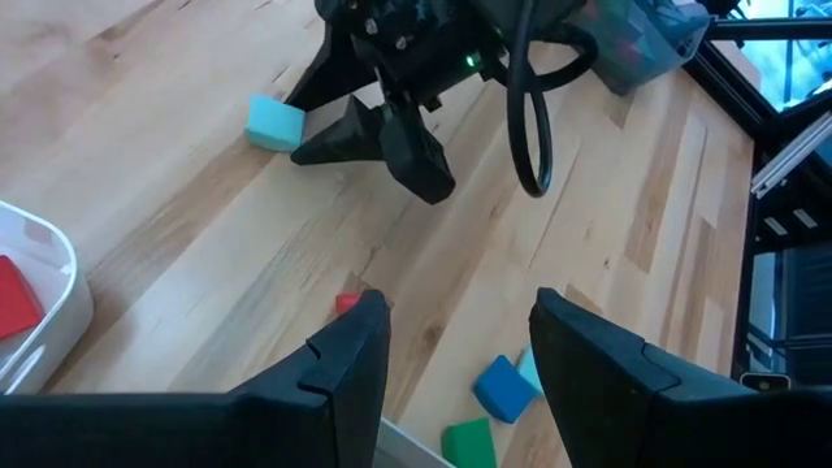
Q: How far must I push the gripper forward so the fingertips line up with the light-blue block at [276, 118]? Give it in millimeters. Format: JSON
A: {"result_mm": 202}
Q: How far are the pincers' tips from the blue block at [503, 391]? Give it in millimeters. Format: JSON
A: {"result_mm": 219}
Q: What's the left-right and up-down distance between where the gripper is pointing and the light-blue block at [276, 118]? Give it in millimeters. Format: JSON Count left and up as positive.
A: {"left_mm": 110, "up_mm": 34}
